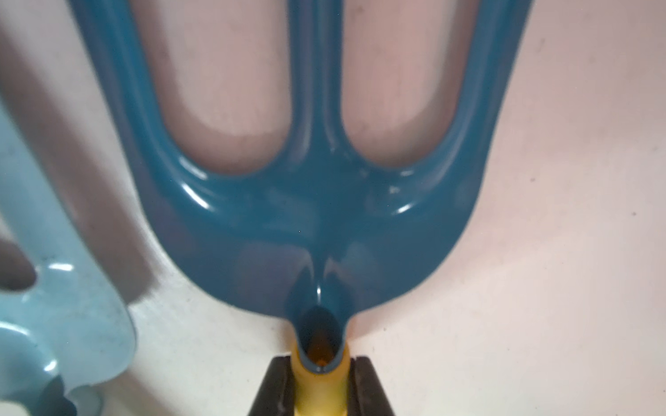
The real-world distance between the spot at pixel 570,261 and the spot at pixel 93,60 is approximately 134 mm.
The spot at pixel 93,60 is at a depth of 47 mm.
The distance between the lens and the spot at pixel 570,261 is 101 mm.
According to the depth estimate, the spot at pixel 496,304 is 108 mm from the camera.
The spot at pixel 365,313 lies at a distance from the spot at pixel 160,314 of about 61 mm.
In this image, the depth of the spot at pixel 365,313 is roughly 98 mm.
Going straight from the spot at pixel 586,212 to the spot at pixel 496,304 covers 40 mm.
